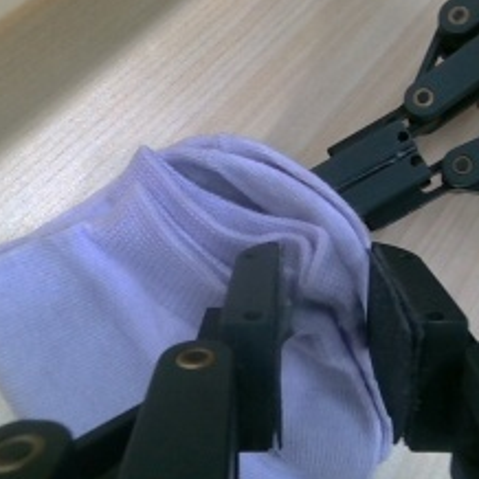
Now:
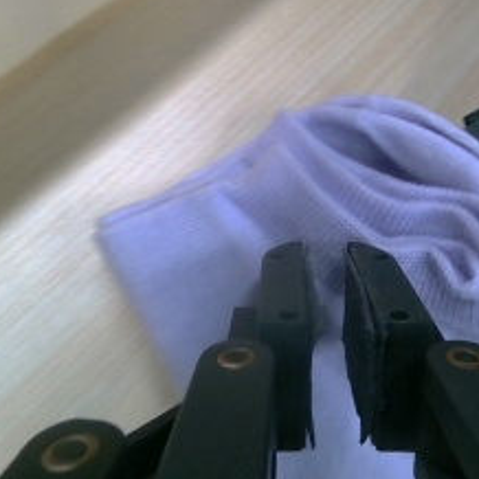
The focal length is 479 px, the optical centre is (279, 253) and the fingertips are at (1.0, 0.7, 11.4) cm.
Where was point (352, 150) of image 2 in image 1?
[213, 186]
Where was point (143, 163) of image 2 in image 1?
[1, 210]
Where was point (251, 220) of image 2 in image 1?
[113, 263]
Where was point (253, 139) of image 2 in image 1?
[117, 179]
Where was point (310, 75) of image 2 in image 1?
[181, 112]
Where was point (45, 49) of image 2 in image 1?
out of view
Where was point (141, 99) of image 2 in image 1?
out of view
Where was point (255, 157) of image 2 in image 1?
[117, 197]
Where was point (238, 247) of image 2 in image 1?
[99, 288]
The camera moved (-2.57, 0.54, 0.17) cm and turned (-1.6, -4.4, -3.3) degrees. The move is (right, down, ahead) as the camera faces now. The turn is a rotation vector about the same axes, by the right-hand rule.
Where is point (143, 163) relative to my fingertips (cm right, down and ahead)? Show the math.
Match in image 1: (1, 210)
Lens distortion: small
With the camera's turn undone = (1, 210) rotated by (1.6, 4.4, 3.3) degrees = (50, 184)
Parallax in x = 50 - 143 = -93 px
Pixels from centre = 50 - 279 = -229 px
Depth = (focal length × move right - pixels from centre × move ahead) / parallax = (479 × (-2.57) - (-229) × 0.17) / (-93) = (-1231.03 - (-38.93)) / (-93) = -1192.1 / (-93) = 12.8 cm
Right of the camera = (x - centre x) × depth / focal length = (143 - 279) × 12.8 / 479 = -3.6 cm
Down from the camera = (y - centre y) × depth / focal length = (163 - 253) × 12.8 / 479 = -2.4 cm
Offset = (right, down, depth) - fingertips = (-3.6, -2.4, 12.8) - (1.0, 0.7, 11.4) = (-4.6, -3.1, 1.4) cm
Would closing now pinch that exact spot? no
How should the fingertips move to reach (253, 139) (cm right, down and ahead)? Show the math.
Match in image 1: (117, 179)
Lens distortion: small
With the camera's turn undone = (117, 179) rotated by (1.6, 4.4, 3.3) degrees = (161, 159)
Parallax in x = 161 - 253 = -92 px
Pixels from centre = 161 - 279 = -118 px
Depth = (focal length × move right - pixels from centre × move ahead) / parallax = (479 × (-2.57) - (-118) × 0.17) / (-92) = (-1231.03 - (-20.06)) / (-92) = -1210.97 / (-92) = 13.2 cm
Right of the camera = (x - centre x) × depth / focal length = (253 - 279) × 13.2 / 479 = -0.7 cm
Down from the camera = (y - centre y) × depth / focal length = (139 - 253) × 13.2 / 479 = -3.1 cm
Offset = (right, down, depth) - fingertips = (-0.7, -3.1, 13.2) - (1.0, 0.7, 11.4) = (-1.7, -3.8, 1.8) cm
Would closing now pinch that exact spot? no
